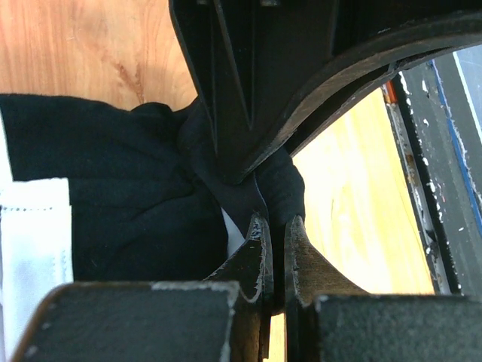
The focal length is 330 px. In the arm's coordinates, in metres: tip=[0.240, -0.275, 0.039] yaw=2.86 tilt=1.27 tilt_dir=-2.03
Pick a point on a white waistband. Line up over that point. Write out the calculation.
White waistband: at (3, 249)
Going straight down, the gripper lands at: (248, 233)
Error right in the image ≈ -0.096 m
Error up in the image ≈ -0.021 m
Image right, in the arm's axes = (cos(yaw), sin(yaw)) = (cos(2.86), sin(2.86)) = (-0.961, 0.278)
Image up, in the arm's axes = (-sin(yaw), cos(yaw)) = (-0.278, -0.961)
Move = error right · image right + error up · image up = -0.096 · (-0.961, 0.278) + (-0.021) · (-0.278, -0.961) = (0.098, -0.007) m
Goal = tip + move = (0.240, -0.275) + (0.098, -0.007) = (0.338, -0.282) m
Length of the move = √(0.098² + (-0.007)²) = 0.098 m
Lined up to begin with (within 0.02 m)? 0.098 ≥ 0.02, so no
